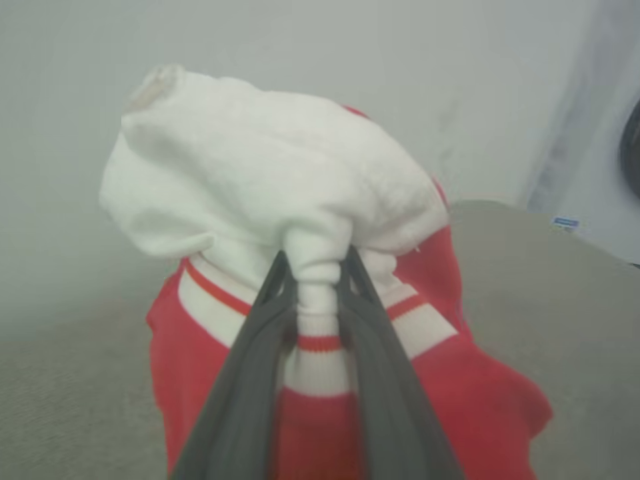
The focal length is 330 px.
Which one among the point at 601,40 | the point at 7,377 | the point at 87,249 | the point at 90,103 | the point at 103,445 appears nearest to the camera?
the point at 103,445

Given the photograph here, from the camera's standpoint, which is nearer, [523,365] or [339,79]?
[523,365]

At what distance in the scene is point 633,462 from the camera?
0.234 meters

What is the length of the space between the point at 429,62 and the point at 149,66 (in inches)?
17.38

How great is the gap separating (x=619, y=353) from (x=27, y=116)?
701mm

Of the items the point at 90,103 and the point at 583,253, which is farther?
the point at 583,253

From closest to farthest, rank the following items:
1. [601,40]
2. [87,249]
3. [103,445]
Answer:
[103,445] → [87,249] → [601,40]

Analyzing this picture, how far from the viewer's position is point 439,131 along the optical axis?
63.8cm

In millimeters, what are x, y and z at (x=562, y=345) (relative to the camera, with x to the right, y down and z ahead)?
(251, 110, 324)

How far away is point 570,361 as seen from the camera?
1.012 feet

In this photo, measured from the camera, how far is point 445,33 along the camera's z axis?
53.6 cm

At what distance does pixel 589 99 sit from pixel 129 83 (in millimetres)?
952

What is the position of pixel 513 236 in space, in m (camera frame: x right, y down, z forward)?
(0.312, -0.006, 0.509)

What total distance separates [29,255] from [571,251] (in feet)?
2.574

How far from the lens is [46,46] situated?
34.0 cm

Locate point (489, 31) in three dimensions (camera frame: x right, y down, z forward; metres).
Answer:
(0.315, -0.389, 0.571)

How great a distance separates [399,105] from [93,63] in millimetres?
451

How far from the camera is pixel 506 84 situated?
650mm

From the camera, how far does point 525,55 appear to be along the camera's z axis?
2.077 feet

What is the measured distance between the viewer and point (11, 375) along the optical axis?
28.3 cm

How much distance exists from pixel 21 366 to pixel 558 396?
0.480 metres

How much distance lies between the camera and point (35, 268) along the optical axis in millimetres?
453

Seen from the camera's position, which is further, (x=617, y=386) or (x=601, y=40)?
(x=601, y=40)
